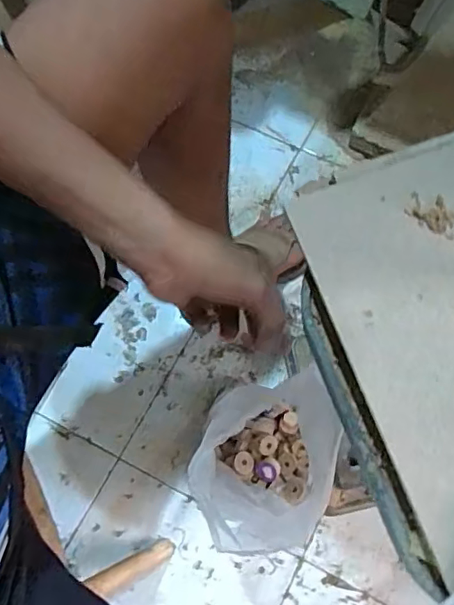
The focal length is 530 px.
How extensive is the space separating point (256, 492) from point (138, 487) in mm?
188

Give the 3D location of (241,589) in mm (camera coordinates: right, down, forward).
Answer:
(22, 390, 723)

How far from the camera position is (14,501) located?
384 mm

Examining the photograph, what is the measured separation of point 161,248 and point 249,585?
1.816 feet

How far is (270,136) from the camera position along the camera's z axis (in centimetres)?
94.9

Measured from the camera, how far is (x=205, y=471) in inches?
20.85

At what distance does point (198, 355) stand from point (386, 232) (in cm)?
54.6

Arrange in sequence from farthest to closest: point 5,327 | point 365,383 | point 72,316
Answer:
1. point 72,316
2. point 5,327
3. point 365,383

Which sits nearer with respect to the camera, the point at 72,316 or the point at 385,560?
the point at 72,316

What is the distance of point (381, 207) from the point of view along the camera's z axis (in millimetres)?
332

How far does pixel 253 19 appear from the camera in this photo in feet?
3.406

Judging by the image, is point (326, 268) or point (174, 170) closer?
point (326, 268)

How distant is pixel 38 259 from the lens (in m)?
0.433

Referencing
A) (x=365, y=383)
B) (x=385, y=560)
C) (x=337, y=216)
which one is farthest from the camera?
(x=385, y=560)

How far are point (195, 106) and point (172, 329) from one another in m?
0.417

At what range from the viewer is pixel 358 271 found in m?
0.321

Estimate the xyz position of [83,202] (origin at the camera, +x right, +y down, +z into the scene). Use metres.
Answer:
(-0.094, -0.067, 0.370)

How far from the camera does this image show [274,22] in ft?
3.356

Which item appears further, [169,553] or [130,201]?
[169,553]

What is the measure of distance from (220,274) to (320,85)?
2.402 feet

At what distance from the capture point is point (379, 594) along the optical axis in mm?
697

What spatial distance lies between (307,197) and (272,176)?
0.602 meters

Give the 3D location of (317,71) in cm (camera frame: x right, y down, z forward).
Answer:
(17.1, -42.8, 98.3)
